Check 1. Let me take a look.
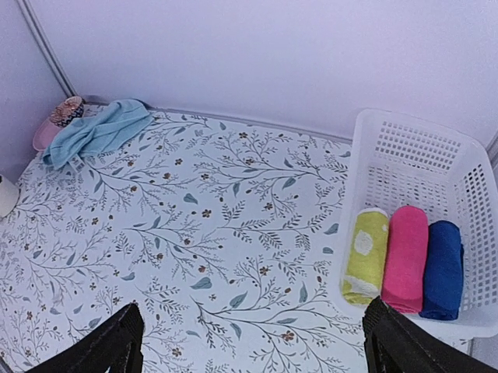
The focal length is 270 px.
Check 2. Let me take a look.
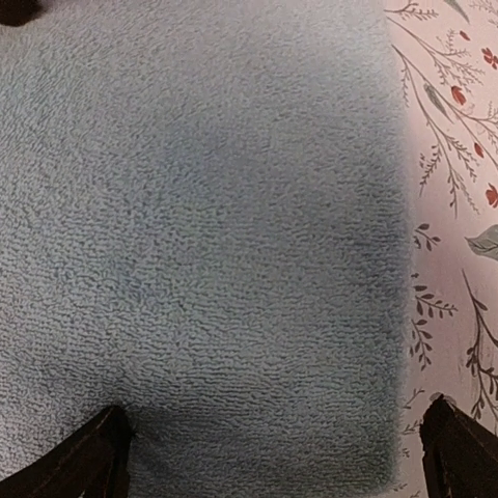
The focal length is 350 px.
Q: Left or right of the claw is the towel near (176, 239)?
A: left
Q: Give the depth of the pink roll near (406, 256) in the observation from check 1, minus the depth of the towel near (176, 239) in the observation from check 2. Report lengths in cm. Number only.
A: 20.3
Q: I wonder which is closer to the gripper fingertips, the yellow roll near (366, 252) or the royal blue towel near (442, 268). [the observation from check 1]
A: yellow roll
